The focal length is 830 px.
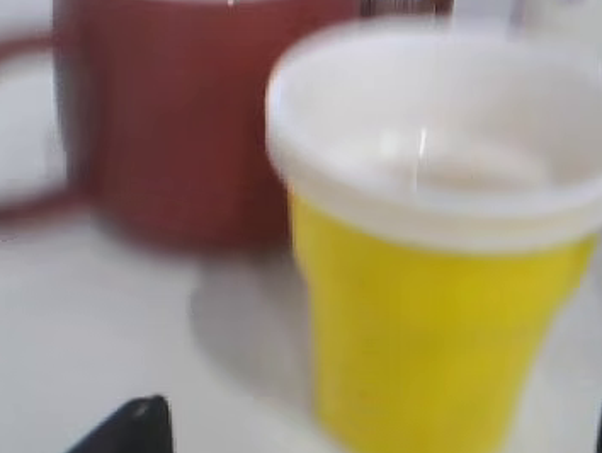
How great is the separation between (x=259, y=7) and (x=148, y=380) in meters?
0.09

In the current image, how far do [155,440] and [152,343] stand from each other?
106mm

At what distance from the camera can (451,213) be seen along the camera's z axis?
5.11 inches

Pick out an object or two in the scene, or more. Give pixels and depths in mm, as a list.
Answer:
- cup (439,314): 145 mm

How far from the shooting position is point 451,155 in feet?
0.56

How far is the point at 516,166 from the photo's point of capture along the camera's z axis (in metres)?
0.17

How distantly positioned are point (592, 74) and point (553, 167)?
2.0cm

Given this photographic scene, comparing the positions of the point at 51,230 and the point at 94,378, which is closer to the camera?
the point at 94,378

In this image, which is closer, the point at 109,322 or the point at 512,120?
the point at 512,120

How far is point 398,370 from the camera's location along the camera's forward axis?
0.16 metres

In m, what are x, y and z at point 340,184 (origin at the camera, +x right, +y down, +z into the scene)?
(0.007, -0.007, 0.136)

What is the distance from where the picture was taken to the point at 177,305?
8.98 inches

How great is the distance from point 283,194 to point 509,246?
4.10 inches

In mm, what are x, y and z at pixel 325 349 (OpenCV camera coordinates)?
(5, 26, 177)

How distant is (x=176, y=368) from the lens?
20.9cm

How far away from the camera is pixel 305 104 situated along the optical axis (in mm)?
167

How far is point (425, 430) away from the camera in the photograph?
171mm

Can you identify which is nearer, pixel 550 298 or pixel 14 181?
pixel 550 298
